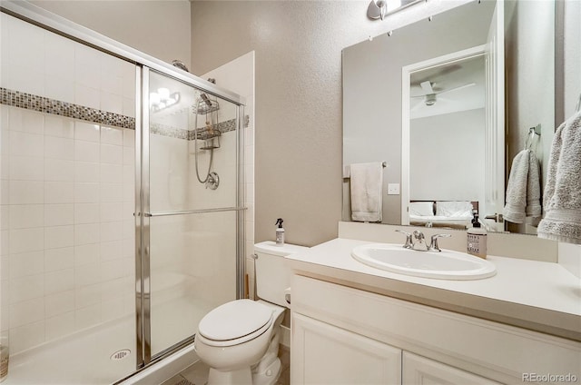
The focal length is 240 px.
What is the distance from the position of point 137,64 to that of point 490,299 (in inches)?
71.5

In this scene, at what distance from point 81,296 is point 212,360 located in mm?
1154

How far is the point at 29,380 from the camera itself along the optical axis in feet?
3.92

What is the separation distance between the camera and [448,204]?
1.11 metres

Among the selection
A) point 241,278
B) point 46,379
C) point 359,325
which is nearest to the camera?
point 359,325

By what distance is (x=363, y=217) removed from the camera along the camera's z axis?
1.33m

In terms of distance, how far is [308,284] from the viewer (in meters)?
0.93

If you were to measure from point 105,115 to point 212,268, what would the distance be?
4.30ft

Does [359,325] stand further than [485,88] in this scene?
No

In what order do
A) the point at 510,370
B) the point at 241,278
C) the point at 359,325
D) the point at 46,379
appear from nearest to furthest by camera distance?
the point at 510,370
the point at 359,325
the point at 46,379
the point at 241,278

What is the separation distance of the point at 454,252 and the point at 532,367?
46 centimetres

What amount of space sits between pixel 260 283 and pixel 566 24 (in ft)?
6.08

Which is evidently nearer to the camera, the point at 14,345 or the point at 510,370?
the point at 510,370

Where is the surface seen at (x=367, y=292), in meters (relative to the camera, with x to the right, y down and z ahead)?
(0.26, 0.34, 0.80)

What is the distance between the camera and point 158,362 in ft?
4.40

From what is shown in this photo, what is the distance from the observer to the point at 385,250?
108 centimetres

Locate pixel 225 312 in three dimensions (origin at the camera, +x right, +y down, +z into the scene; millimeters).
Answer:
(-346, 642, 1260)

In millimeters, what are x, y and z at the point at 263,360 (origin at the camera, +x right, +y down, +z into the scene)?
(-152, 957, 1343)

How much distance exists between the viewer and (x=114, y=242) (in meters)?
1.70

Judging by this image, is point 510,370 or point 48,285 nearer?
point 510,370

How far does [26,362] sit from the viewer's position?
1.28 meters

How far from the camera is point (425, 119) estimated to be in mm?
1155

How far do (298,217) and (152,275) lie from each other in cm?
95
